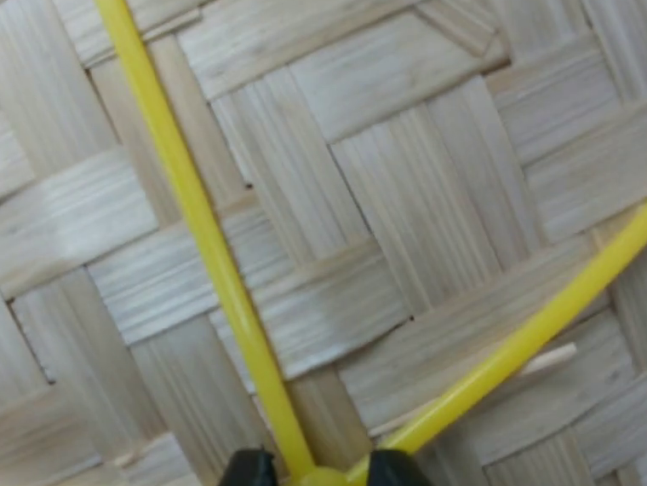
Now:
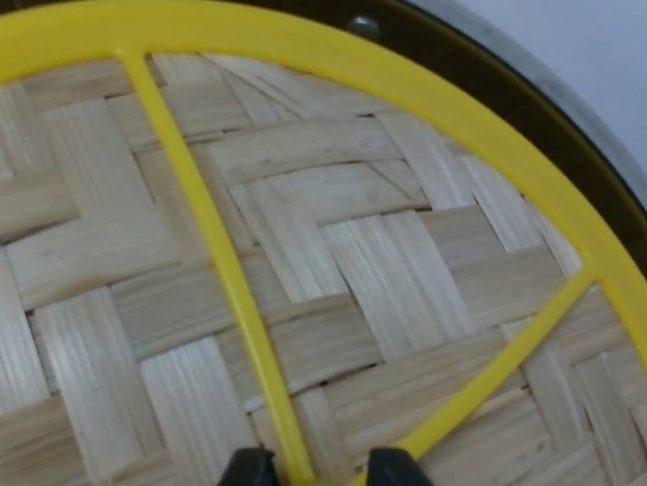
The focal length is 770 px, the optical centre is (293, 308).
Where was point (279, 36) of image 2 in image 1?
out of view
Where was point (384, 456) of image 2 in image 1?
on the gripper
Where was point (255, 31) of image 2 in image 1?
out of view
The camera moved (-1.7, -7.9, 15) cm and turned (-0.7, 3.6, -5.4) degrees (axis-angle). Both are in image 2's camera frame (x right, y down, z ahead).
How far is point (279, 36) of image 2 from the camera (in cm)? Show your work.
In image 1: out of view, so can't triangulate
Depth ≈ 16.1 cm
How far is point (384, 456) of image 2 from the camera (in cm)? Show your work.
In image 1: it moves with the camera, so can't triangulate
Depth ≈ 11.1 cm
